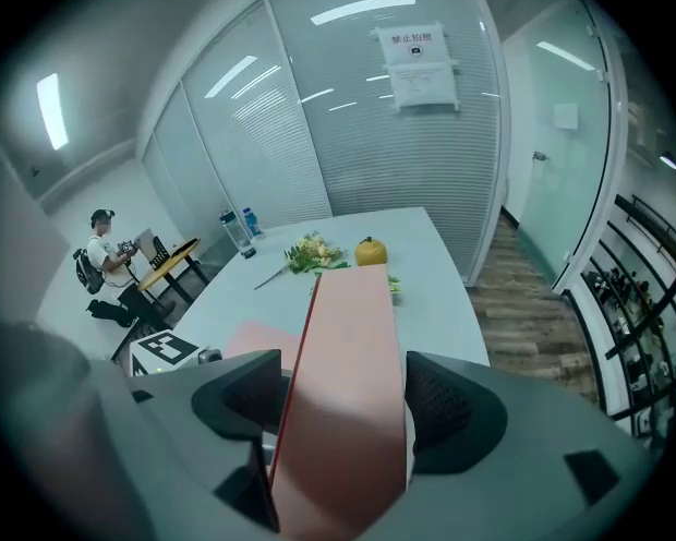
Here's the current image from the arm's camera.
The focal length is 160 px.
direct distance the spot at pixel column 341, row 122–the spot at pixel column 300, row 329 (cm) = 107.7
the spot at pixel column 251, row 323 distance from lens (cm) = 43.7
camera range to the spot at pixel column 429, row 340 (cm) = 29.3
